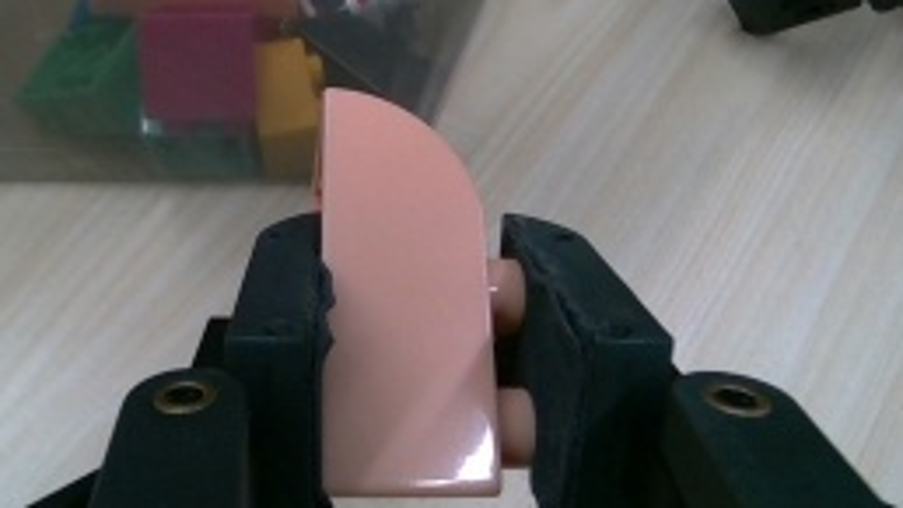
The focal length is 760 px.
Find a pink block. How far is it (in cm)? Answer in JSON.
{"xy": [197, 40], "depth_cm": 18.1}
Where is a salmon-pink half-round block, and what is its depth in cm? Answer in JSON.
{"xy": [407, 362], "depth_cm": 9.1}
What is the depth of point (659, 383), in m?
0.075
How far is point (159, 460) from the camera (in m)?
0.063
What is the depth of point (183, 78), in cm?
19.6
